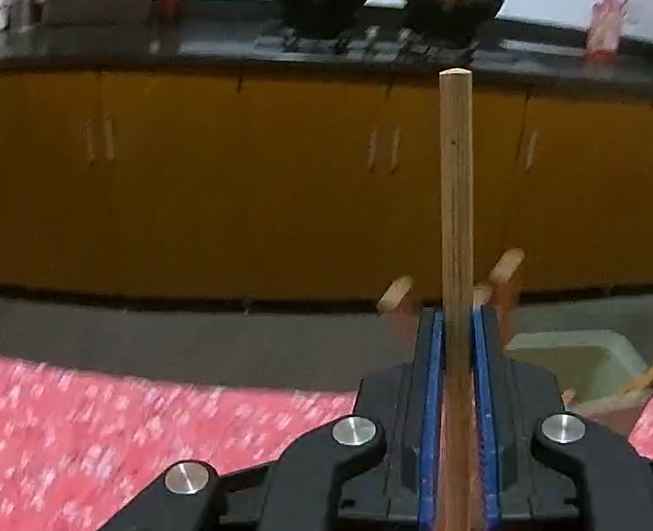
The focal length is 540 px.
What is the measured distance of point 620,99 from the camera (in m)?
1.334

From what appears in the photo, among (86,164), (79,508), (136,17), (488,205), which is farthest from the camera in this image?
(136,17)

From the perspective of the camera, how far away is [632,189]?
148.2cm

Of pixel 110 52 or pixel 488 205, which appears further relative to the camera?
pixel 488 205

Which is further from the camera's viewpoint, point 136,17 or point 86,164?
point 136,17

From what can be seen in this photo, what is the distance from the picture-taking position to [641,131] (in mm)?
1381

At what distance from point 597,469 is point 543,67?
5.159 ft

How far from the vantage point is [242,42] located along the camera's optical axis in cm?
137.3

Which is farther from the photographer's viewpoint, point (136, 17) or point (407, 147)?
point (136, 17)

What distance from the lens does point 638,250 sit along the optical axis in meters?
1.602

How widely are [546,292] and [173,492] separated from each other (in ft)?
5.821

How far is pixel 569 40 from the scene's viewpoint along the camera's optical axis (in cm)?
176.3

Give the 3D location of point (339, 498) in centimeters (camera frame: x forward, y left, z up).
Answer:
(7.3, 0.0, -3.3)

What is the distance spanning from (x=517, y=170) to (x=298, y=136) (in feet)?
2.008

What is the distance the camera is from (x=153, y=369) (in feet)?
4.643

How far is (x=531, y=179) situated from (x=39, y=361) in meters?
1.508

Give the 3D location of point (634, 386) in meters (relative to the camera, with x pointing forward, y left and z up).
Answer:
(0.278, -0.175, -0.077)

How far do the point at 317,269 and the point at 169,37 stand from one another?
0.794 m

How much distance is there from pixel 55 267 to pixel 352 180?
952mm

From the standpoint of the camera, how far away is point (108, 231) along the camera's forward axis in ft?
4.852

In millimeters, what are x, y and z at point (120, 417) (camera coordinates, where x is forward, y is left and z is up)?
(437, 184, -134)

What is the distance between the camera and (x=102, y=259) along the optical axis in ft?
5.003

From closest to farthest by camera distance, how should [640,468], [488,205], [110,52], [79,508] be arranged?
[640,468] < [79,508] < [110,52] < [488,205]
